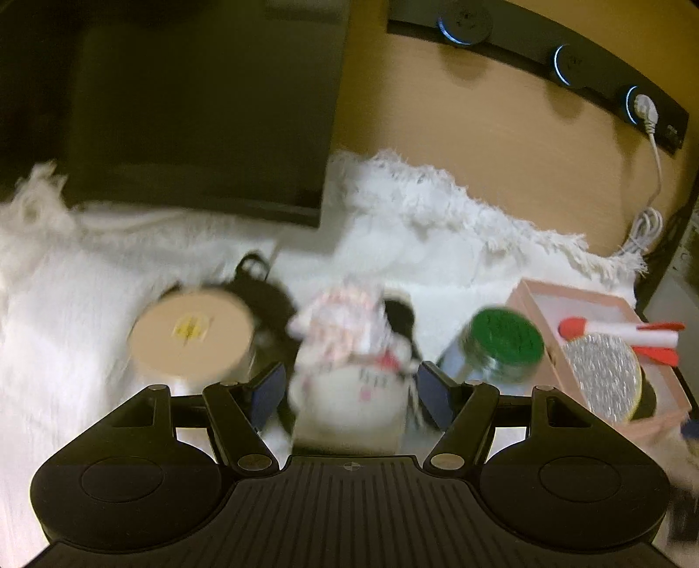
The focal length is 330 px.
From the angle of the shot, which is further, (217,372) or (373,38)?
(373,38)

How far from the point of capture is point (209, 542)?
37mm

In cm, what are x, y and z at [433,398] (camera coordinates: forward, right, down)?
(11.6, 3.1, 4.1)

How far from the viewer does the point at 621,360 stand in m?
0.21

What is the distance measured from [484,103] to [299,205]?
27.3 centimetres

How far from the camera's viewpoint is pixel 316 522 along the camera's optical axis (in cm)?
4.4

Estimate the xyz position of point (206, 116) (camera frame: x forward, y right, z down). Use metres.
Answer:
(0.255, -0.136, -0.163)

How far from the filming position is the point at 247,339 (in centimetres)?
16.5

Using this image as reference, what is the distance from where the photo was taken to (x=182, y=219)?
0.35 metres

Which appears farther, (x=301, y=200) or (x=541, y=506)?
(x=301, y=200)

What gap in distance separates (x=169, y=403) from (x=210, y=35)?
30.6 centimetres

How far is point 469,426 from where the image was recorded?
0.242 feet

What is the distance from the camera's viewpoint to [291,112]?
0.26 m

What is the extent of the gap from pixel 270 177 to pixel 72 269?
236 millimetres

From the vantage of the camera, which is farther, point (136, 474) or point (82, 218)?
point (82, 218)

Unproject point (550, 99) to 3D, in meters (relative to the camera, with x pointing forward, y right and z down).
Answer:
(0.322, 0.266, -0.255)

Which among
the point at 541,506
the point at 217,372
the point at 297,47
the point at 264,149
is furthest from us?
the point at 264,149

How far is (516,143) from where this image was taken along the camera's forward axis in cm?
36.6

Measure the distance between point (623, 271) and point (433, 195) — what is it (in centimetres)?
36.1

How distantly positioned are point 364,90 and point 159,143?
0.804 ft

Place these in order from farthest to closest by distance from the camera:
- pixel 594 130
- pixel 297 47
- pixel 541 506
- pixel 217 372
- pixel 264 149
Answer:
pixel 594 130
pixel 264 149
pixel 297 47
pixel 217 372
pixel 541 506

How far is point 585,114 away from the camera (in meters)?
0.32

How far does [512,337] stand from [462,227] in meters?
0.20
